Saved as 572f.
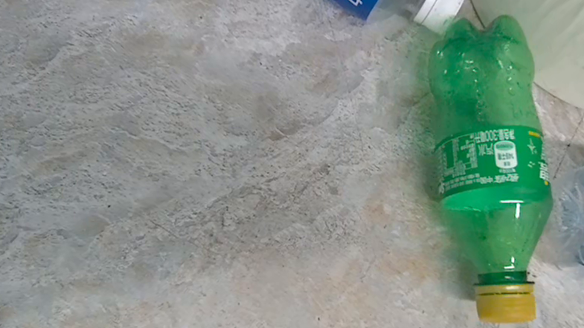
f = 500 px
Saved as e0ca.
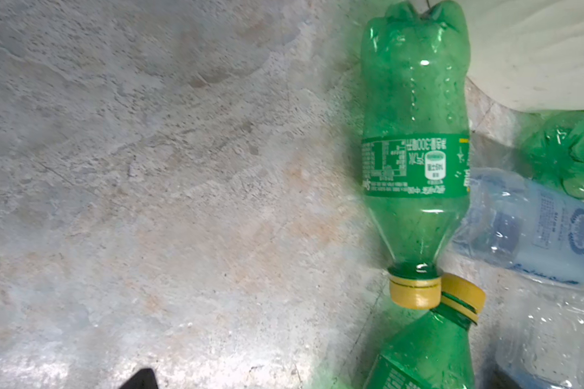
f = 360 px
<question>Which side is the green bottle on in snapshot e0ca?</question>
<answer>right</answer>
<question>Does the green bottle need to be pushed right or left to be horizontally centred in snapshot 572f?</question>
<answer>left</answer>
